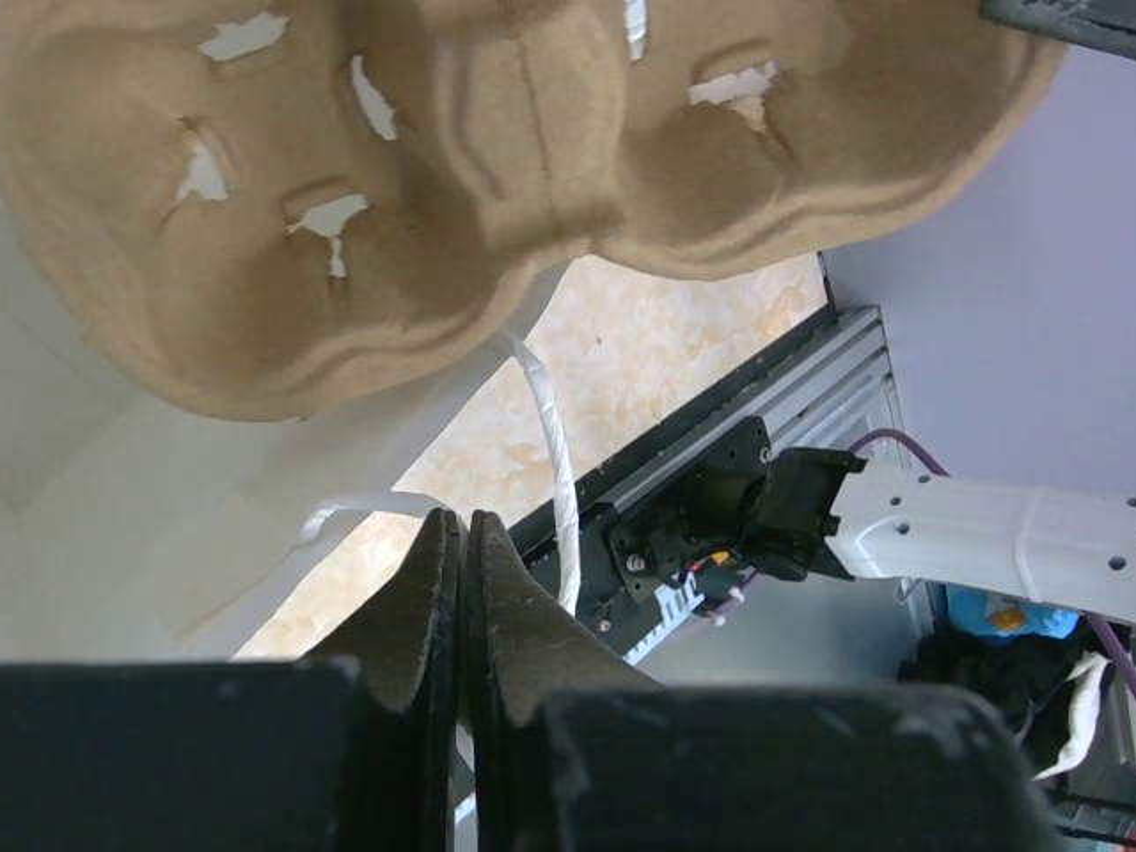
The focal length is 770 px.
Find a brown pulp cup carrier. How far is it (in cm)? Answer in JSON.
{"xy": [299, 203], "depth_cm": 18.9}
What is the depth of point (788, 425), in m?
0.70
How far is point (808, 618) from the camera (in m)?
0.73
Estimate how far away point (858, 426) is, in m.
0.77
